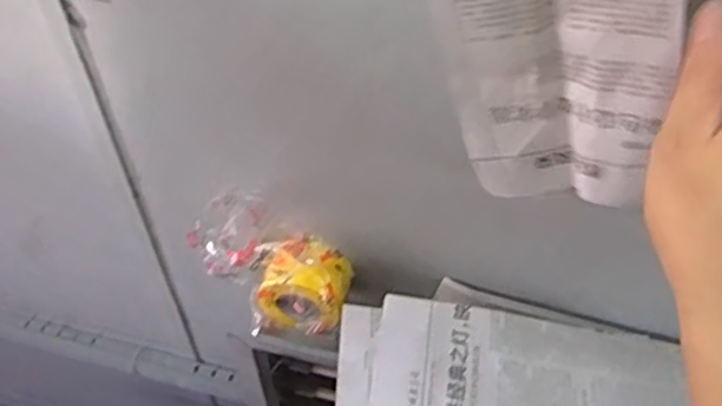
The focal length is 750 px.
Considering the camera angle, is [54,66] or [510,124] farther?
[54,66]

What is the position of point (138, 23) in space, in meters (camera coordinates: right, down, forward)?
(-0.150, -0.121, 0.507)

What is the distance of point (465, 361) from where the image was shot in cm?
62.3

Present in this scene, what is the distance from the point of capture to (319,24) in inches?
18.47

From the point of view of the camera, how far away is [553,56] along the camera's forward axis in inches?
15.93

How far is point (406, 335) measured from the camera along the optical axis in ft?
2.088

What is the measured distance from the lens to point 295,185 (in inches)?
24.10

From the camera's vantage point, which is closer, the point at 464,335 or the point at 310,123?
the point at 310,123

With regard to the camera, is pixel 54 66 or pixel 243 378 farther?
pixel 243 378

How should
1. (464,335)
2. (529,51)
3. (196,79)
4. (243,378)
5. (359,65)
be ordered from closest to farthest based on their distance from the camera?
(529,51), (359,65), (196,79), (464,335), (243,378)

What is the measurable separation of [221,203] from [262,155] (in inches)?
3.00

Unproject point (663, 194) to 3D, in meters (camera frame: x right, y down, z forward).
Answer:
(0.125, -0.004, 0.311)

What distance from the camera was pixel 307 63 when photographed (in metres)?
0.505

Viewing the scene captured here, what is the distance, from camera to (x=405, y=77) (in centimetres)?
47.4

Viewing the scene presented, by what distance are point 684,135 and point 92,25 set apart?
0.392m

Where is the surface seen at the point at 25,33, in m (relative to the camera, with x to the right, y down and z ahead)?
(-0.242, -0.122, 0.542)

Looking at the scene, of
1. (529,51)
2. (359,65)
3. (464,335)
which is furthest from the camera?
(464,335)

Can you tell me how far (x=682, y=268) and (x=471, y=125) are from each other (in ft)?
0.561

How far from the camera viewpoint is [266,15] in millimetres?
475

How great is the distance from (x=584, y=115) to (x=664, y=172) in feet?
0.374

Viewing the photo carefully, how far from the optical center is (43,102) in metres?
0.619

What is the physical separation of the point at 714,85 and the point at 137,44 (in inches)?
14.80

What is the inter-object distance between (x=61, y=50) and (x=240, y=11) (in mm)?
157
